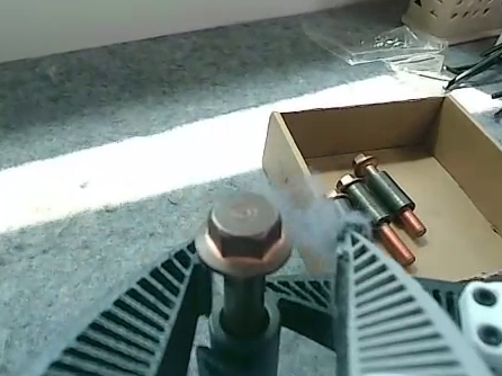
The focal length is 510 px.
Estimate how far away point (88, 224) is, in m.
0.327
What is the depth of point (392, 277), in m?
0.107
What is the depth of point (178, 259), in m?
0.117
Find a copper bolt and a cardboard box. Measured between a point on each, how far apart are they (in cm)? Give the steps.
Copper bolt: pixel (393, 242), depth ≈ 32.9 cm
Cardboard box: pixel (495, 227), depth ≈ 36.0 cm
Gap in the image plane ≈ 8.1 cm
Depth gap = 36.0 - 32.9 = 3.1 cm
Total distance = √(gap in the image plane² + depth gap²) = √(8.1² + 3.1²) = 8.7 cm
